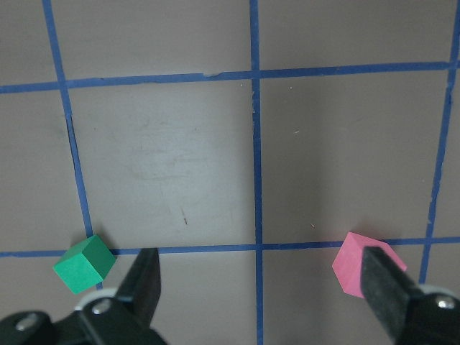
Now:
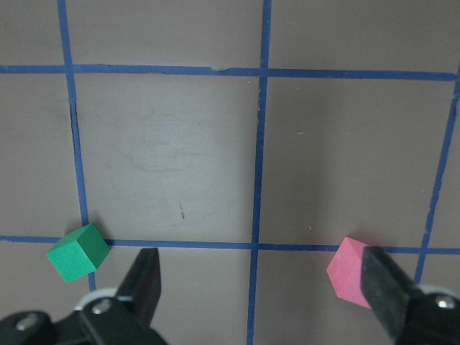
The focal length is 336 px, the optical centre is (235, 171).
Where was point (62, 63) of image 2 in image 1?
[55, 80]
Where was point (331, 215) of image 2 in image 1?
[333, 212]
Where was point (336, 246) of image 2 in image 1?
[340, 241]
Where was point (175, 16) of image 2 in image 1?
[164, 24]
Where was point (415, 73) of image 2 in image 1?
[407, 65]
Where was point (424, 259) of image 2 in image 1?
[429, 249]
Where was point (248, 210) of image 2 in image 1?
[249, 211]
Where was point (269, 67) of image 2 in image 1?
[261, 69]
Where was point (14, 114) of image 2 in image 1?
[12, 133]
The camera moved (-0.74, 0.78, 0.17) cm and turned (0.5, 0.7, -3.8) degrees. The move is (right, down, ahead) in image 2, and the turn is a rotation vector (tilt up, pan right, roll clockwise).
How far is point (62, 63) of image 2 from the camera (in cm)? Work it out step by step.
Match in image 1: (55, 80)
Lens distortion: small
With the camera's turn undone = (55, 80) rotated by (-0.5, -0.7, 3.8) degrees = (57, 71)
Parallax in y = 71 - 63 = 8 px, too small to triangulate
Estimated depth ~ 40.9 cm
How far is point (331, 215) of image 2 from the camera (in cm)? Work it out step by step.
Match in image 1: (333, 212)
Lens distortion: small
With the camera's turn undone = (333, 212) rotated by (-0.5, -0.7, 3.8) degrees = (326, 221)
Parallax in y = 221 - 215 = 6 px, too small to triangulate
Estimated depth ~ 46.1 cm
